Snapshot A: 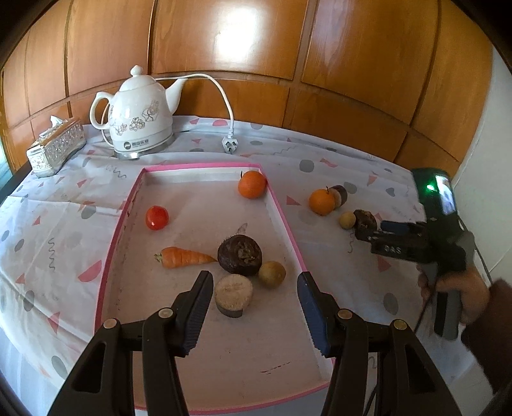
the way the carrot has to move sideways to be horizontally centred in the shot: right.
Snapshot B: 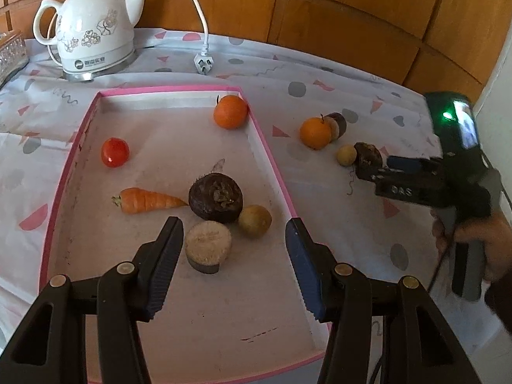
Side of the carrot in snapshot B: left.
